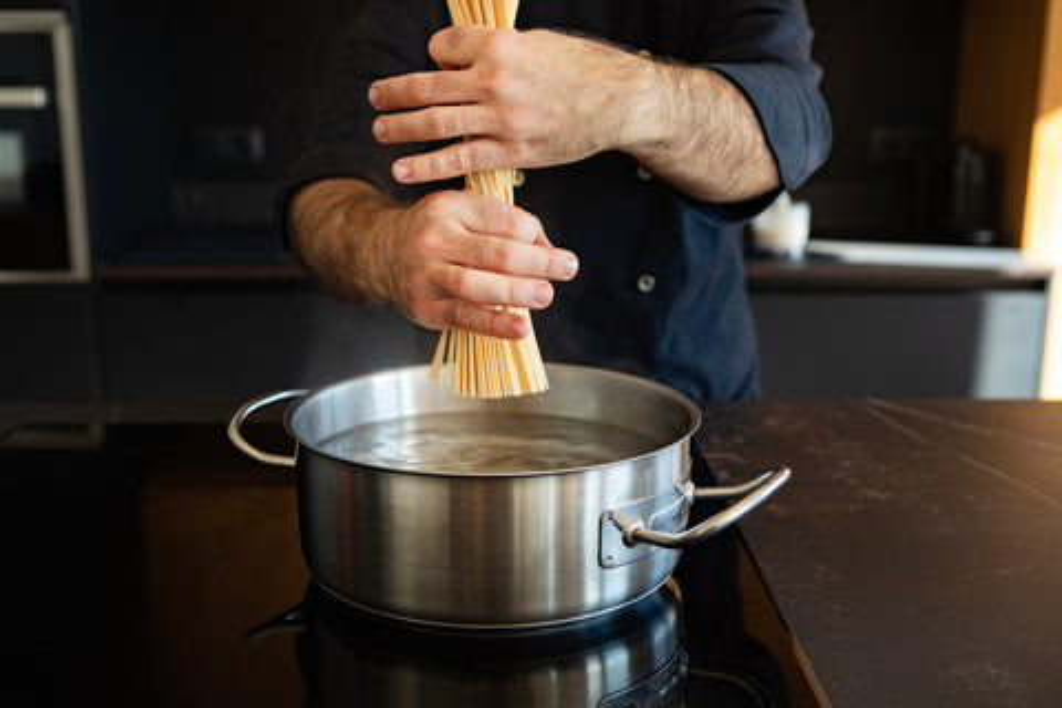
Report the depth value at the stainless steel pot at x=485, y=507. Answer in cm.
Roughly 87 centimeters
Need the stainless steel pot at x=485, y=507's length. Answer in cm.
Roughly 31 centimeters
